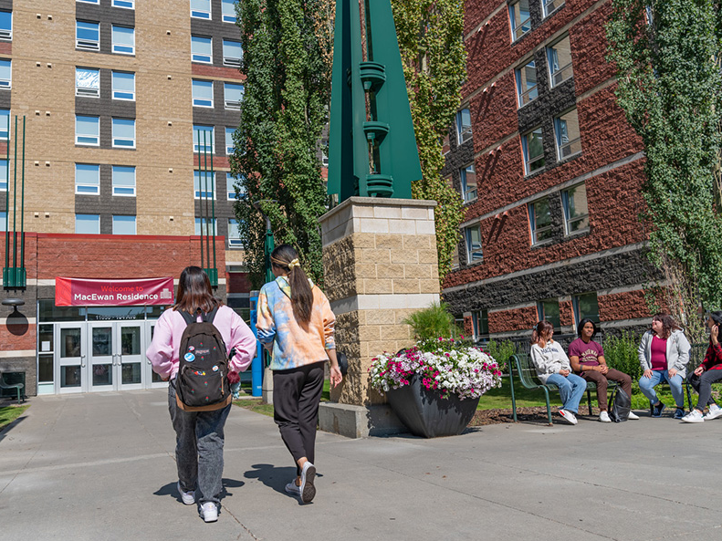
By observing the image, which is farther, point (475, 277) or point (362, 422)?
point (475, 277)

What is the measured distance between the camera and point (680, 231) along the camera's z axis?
1402 centimetres

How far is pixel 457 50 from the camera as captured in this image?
15785 millimetres

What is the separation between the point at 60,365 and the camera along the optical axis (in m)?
24.3

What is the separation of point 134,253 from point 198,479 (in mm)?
23102

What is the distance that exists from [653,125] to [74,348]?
72.2ft

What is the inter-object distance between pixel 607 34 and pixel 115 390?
21489 millimetres

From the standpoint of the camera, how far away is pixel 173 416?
14.7ft

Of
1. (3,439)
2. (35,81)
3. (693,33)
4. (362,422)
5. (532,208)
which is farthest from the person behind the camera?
(35,81)

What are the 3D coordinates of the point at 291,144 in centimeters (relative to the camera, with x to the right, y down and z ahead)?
(-203, -367, 1791)

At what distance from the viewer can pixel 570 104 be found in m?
21.6

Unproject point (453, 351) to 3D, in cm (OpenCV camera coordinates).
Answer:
(108, 96, 728)

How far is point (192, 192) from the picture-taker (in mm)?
31970

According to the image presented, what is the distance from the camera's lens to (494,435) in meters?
7.46

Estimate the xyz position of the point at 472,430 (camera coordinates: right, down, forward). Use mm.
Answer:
(1450, 2084, 8078)

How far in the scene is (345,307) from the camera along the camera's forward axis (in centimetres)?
840

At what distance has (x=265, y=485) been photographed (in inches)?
202

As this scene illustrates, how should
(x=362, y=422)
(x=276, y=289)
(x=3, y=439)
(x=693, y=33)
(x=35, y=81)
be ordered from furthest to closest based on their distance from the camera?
(x=35, y=81)
(x=693, y=33)
(x=3, y=439)
(x=362, y=422)
(x=276, y=289)

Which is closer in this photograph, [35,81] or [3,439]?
[3,439]

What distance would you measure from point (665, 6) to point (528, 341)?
13.0 metres

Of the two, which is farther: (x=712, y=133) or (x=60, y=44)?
(x=60, y=44)

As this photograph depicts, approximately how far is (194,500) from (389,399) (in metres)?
3.58

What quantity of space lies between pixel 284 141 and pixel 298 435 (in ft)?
47.2
